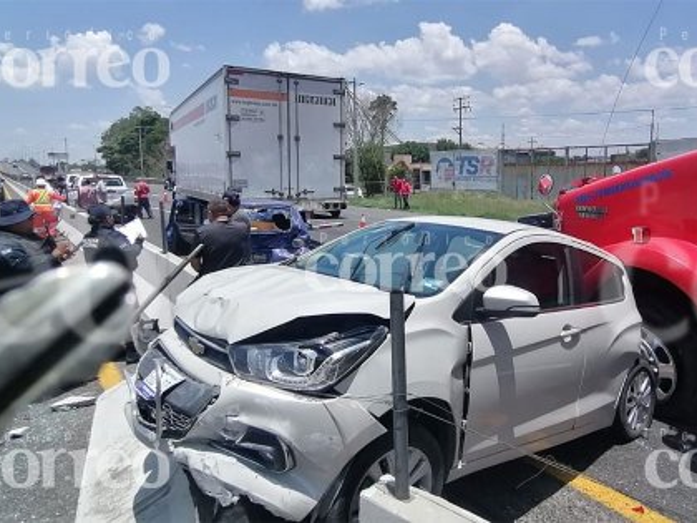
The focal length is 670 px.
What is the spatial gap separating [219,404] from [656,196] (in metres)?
3.96

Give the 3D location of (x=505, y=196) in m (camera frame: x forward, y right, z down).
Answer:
(39.17, 9.30, -3.84)

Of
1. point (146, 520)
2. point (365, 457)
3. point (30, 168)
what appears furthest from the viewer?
point (30, 168)

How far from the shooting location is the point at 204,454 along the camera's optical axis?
3025mm

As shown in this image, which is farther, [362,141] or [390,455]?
[362,141]

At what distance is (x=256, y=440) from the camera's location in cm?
292

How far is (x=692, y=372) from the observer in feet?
15.6

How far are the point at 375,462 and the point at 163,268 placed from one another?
20.0 ft

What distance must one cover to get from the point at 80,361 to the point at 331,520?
4098 millimetres

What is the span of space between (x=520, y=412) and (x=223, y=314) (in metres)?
1.70

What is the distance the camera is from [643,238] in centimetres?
527

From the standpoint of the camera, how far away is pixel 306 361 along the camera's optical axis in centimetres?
301

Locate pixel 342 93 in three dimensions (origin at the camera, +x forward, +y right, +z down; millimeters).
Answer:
(19254, -152, -4791)

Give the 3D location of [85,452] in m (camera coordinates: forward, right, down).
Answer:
(4.52, -1.70, 1.24)

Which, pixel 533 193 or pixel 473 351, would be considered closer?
pixel 473 351

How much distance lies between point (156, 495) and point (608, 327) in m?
2.89

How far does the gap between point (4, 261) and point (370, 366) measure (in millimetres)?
4004

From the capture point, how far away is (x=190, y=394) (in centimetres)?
322

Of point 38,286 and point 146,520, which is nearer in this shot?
point 146,520

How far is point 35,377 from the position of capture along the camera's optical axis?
224 inches

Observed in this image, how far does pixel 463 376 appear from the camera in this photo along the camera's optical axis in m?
3.34

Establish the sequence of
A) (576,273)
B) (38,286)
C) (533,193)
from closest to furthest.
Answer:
(576,273) < (38,286) < (533,193)

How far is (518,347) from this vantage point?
3.59 m
